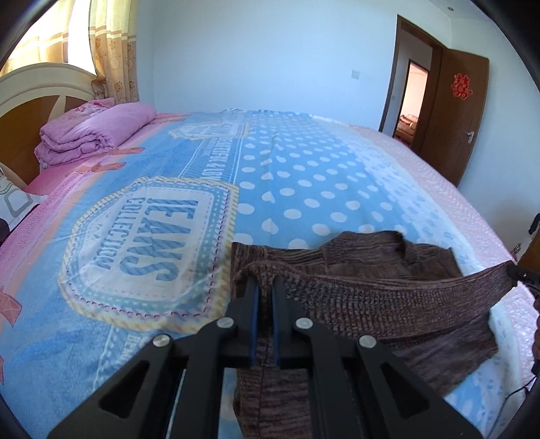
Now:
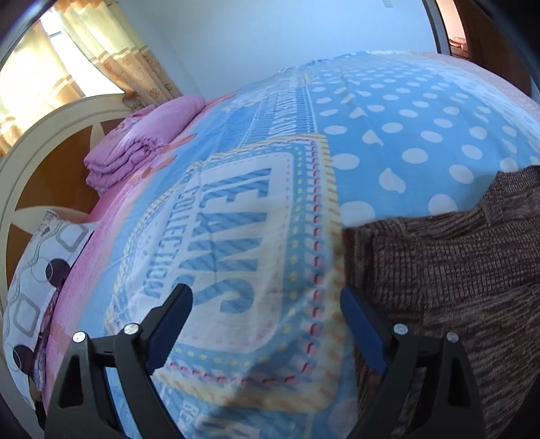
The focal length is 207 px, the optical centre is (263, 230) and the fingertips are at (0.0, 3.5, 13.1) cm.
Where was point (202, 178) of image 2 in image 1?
[148, 193]
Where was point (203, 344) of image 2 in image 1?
[144, 297]
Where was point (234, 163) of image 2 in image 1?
[173, 189]
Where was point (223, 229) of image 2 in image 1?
[161, 233]
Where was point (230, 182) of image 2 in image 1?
[169, 202]
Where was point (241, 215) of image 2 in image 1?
[174, 227]
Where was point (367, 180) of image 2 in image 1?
[254, 223]
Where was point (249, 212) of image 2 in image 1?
[180, 226]
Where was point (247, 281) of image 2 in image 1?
[175, 264]
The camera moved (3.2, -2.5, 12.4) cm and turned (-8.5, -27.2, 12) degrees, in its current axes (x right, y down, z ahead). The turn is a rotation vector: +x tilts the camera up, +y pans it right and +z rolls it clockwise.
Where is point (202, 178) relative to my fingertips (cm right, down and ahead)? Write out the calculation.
In image 1: (148, 193)
Lens distortion: too large to triangulate
Depth ≈ 29.9 cm
Right of the camera ≈ -9.3 cm
Down from the camera ≈ -7.9 cm
Offset = (right, down, depth) - fingertips = (-9.3, -7.9, 29.9) - (0.0, 3.5, 13.1) = (-9.3, -11.4, 16.8) cm
Is that point where the fingertips would close? no
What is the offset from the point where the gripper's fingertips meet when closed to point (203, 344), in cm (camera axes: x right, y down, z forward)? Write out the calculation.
In image 1: (144, 297)
Lens distortion: large, but it has little effect on this depth
With the camera's turn undone = (144, 297) rotated by (8.5, 27.2, -12) degrees = (265, 268)
Disparity in y = 268 - 344 = -76 px
Pixels from centre = 268 - 230 = 38 px
Depth = (focal length * move down - pixels from centre * move ahead) / disparity = (207 * (-2.5) - 38 * 12.4) / (-76) = (-517.5 - 471.2) / (-76) = -988.7 / (-76) = 13.0 cm
Right of the camera ≈ -4.4 cm
Down from the camera ≈ 8.3 cm
Offset = (right, down, depth) - fingertips = (-4.4, 8.3, 13.0) - (0.0, 3.5, 13.1) = (-4.4, 4.8, -0.1) cm
Is that point where the fingertips would close? no
